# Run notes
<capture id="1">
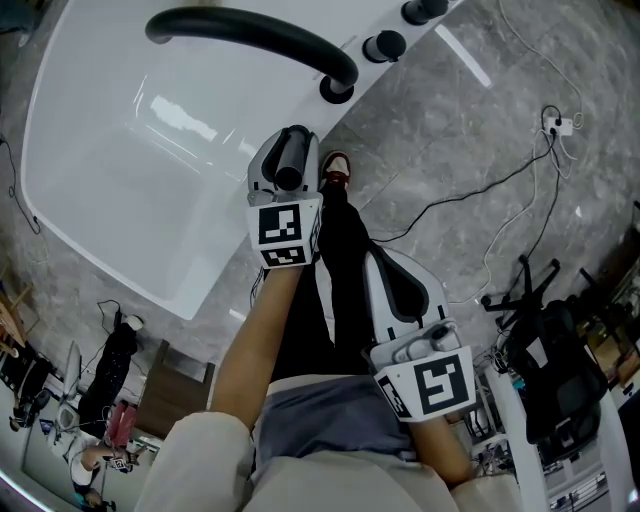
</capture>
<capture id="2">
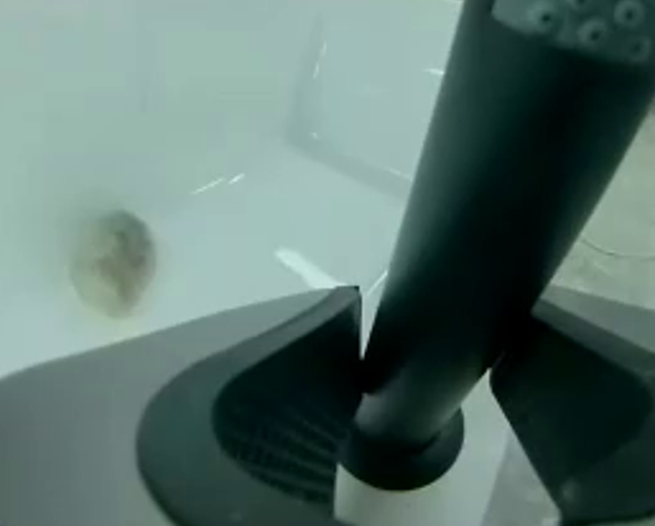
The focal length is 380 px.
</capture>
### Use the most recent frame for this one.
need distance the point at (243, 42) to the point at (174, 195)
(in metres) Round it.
0.35

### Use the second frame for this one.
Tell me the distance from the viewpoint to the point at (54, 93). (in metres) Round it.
0.51

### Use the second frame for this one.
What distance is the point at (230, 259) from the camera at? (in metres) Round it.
0.73

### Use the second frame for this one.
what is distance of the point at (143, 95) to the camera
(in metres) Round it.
0.63

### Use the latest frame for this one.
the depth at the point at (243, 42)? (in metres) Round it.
0.74

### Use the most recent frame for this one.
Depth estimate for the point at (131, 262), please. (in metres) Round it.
0.64

